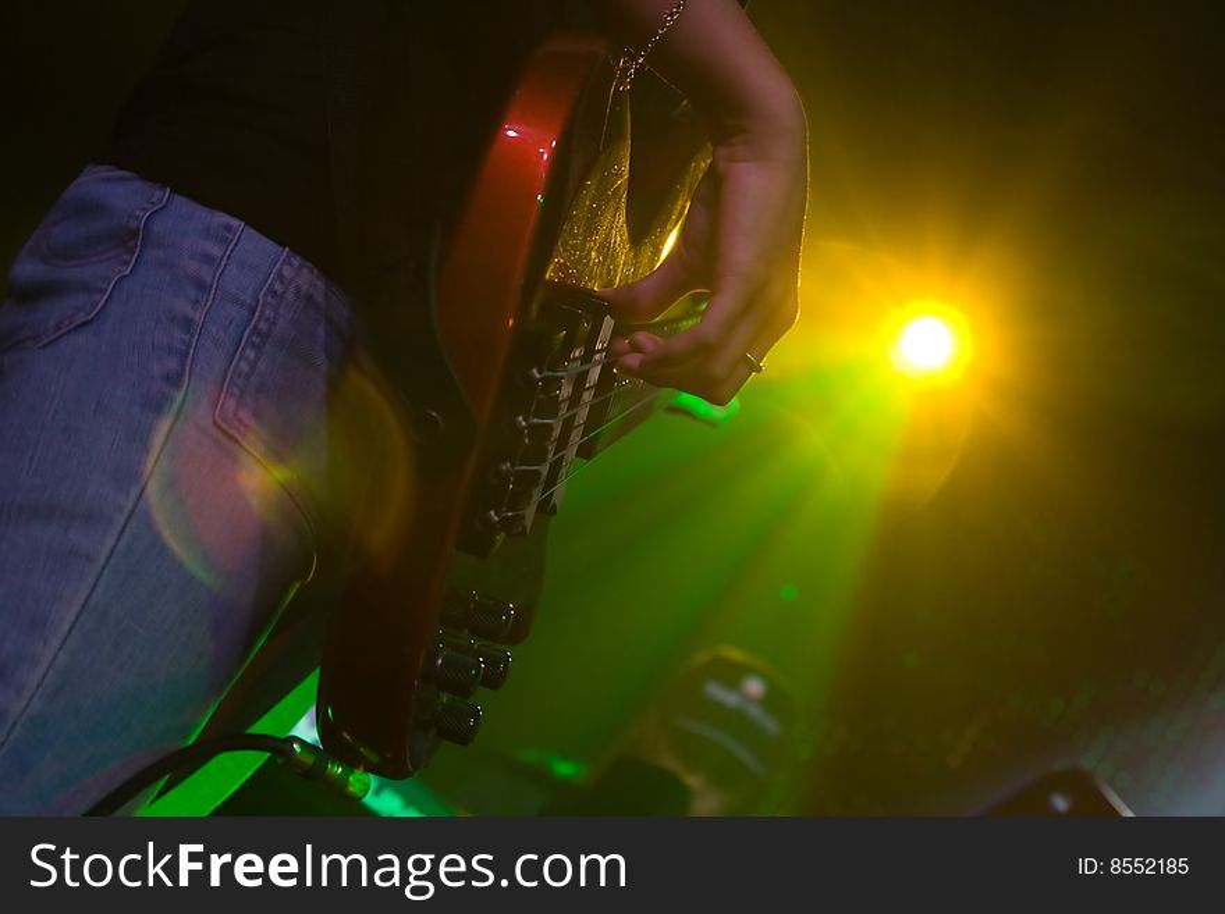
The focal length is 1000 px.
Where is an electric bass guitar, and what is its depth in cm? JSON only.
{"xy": [511, 404], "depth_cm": 61.9}
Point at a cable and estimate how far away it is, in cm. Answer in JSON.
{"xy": [241, 742], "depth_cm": 55.4}
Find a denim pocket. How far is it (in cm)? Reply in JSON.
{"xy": [288, 380], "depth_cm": 53.0}
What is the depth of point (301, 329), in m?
0.534
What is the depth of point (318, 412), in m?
0.550
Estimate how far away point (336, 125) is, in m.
0.539
